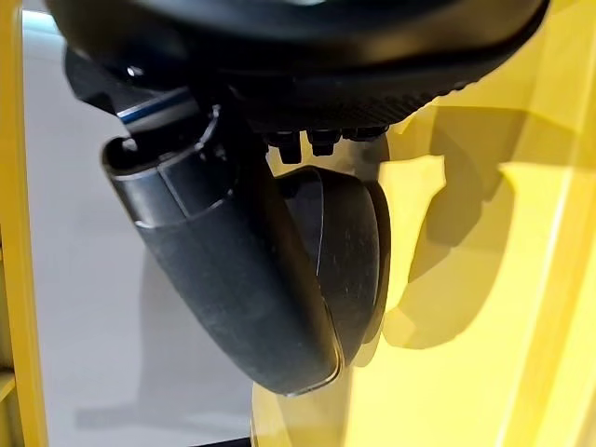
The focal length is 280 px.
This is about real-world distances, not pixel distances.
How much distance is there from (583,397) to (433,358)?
60 millimetres

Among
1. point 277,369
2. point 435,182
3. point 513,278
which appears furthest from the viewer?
point 435,182

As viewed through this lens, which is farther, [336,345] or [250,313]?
[336,345]

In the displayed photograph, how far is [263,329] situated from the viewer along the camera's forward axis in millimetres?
66

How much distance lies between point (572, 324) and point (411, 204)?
82 mm

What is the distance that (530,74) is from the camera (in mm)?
100

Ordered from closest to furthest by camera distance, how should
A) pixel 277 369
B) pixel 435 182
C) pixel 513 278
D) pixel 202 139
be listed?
pixel 202 139
pixel 277 369
pixel 513 278
pixel 435 182

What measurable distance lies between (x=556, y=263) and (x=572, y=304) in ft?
0.043

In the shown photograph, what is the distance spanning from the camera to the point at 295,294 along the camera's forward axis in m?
0.066

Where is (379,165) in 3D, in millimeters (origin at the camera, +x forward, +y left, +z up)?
(180, -52, 42)

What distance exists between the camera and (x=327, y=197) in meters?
0.136

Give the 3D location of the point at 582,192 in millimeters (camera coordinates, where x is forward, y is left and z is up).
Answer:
(84, -86, 12)

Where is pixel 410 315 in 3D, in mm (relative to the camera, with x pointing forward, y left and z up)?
(150, -59, -45)

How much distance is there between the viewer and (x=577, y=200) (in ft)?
0.280

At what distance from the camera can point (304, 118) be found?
0.068 metres

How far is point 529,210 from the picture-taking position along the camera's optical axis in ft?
0.324

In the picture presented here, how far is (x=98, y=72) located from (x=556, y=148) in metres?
0.126

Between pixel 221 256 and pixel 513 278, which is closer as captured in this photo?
pixel 221 256

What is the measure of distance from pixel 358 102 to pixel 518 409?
118 millimetres

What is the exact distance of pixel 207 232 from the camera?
0.052 m

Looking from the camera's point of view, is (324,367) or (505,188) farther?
(505,188)

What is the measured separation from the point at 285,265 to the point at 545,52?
116mm

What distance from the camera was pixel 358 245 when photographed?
14.6cm
